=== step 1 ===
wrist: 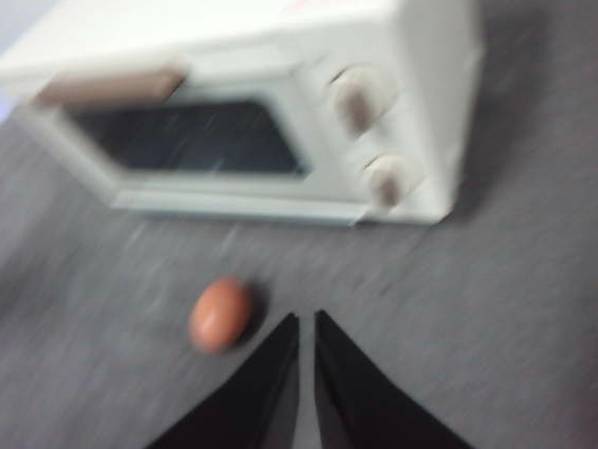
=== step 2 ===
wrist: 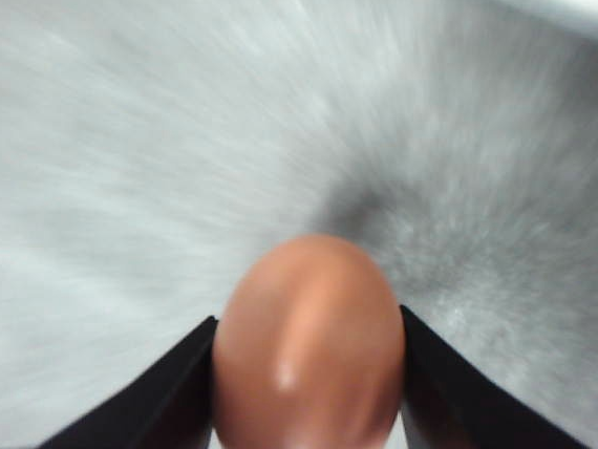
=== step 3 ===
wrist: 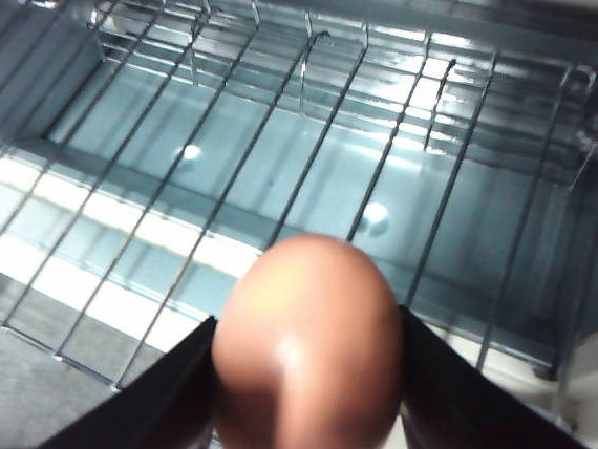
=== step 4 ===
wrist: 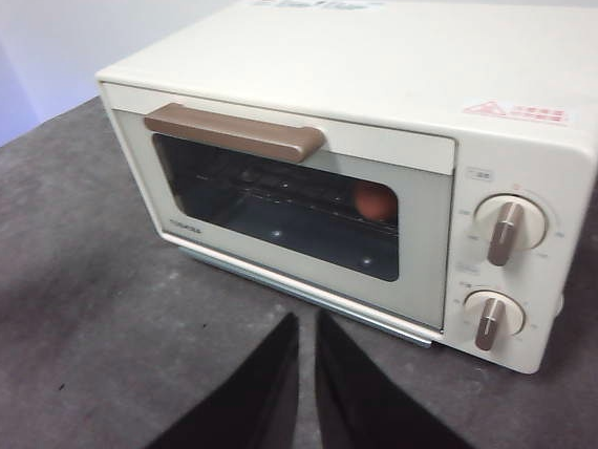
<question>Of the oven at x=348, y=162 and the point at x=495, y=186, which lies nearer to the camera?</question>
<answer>the point at x=495, y=186</answer>
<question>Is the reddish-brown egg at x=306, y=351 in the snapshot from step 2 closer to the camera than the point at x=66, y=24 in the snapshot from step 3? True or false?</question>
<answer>true</answer>
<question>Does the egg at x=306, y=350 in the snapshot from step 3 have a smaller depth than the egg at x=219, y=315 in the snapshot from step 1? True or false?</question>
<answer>true</answer>
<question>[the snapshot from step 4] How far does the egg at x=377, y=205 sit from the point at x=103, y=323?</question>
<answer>28.6 cm</answer>
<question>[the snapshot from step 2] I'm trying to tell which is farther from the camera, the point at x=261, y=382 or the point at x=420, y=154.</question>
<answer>the point at x=420, y=154</answer>
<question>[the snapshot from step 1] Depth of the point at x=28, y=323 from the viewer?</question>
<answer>49.0 cm</answer>
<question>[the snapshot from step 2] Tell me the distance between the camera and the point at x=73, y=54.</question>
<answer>16.2 cm</answer>
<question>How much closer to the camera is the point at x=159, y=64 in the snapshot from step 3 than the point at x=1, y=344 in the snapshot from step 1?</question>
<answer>20.1 cm</answer>
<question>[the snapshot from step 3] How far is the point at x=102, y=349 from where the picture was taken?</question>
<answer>22.8 cm</answer>
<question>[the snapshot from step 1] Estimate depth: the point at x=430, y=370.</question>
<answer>31.9 cm</answer>
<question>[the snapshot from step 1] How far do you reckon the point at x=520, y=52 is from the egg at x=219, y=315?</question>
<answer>39.2 cm</answer>
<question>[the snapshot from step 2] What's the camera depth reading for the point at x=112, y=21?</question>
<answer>15.8 cm</answer>
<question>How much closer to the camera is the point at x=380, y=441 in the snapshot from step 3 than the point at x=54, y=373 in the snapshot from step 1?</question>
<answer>34.4 cm</answer>
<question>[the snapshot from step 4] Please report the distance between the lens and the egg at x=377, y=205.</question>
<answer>32.0 cm</answer>
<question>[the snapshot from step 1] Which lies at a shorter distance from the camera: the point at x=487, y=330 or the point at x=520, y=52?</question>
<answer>the point at x=487, y=330</answer>
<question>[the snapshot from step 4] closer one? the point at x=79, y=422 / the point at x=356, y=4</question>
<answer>the point at x=79, y=422</answer>
